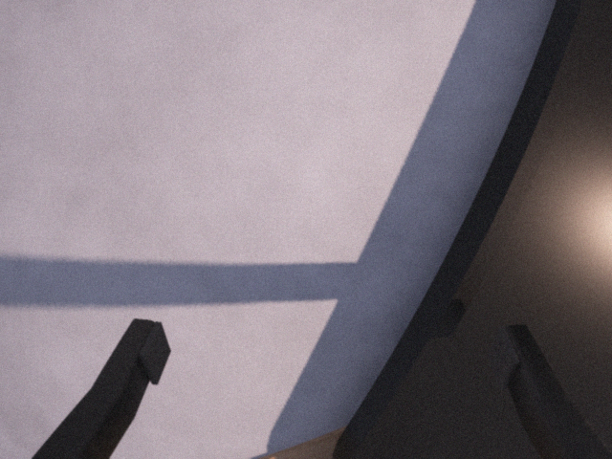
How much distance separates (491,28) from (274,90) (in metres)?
0.079

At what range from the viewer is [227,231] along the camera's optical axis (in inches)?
5.39

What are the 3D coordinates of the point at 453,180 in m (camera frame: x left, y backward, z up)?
(-0.051, -0.131, 0.017)

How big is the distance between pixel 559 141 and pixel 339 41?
0.279 ft

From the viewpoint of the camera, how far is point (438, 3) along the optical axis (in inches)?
4.54

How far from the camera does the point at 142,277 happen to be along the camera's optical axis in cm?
14.2

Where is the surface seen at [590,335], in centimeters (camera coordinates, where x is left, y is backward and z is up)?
(-12.5, -14.1, -4.7)

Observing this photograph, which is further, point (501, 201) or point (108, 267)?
point (108, 267)

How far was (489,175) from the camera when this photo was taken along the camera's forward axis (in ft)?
0.410

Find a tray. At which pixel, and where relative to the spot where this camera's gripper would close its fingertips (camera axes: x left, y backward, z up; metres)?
(585, 251), offset (-0.104, -0.018, 0.025)

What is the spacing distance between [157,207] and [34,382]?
0.120 m

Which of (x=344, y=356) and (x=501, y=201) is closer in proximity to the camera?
(x=501, y=201)

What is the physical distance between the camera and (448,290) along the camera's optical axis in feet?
0.404

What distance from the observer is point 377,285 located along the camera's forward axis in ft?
0.463

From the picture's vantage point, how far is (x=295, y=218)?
0.135 m

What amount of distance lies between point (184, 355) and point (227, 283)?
1.49 inches

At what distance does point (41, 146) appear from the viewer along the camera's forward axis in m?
0.129
